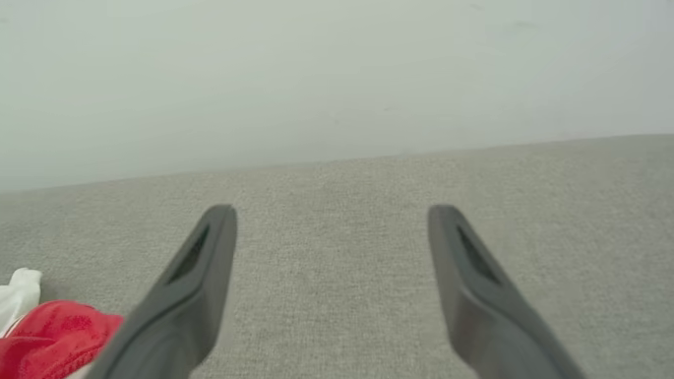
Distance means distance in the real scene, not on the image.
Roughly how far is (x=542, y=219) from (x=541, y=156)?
0.105 metres

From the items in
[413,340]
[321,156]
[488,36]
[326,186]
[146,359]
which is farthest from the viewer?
[321,156]

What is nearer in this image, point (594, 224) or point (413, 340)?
point (413, 340)

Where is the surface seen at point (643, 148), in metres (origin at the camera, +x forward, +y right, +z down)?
(0.431, 0.273, -0.037)

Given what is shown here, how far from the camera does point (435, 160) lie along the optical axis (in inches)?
17.70

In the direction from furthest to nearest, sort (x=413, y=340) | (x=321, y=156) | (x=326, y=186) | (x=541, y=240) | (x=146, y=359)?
(x=321, y=156) → (x=326, y=186) → (x=541, y=240) → (x=413, y=340) → (x=146, y=359)

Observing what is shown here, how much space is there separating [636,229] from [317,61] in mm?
401

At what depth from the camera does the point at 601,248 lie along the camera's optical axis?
316 mm

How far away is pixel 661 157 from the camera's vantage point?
40.9cm

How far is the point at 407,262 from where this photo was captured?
322mm

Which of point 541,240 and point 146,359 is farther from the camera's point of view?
point 541,240

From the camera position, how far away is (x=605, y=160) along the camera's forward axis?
1.357 ft

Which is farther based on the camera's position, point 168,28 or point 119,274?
point 168,28

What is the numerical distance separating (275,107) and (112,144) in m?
0.252

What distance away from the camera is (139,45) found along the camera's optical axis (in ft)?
1.986

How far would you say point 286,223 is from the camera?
378 mm

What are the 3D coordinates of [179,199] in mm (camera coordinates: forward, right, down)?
(443, -146, 9)

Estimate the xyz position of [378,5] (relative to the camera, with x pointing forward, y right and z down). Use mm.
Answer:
(560, 48, -214)

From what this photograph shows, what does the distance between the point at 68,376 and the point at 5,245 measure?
23.3cm

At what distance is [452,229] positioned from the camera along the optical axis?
97mm

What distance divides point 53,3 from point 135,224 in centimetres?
36.3

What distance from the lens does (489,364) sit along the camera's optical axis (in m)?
0.078

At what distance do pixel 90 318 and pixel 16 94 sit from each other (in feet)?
1.769
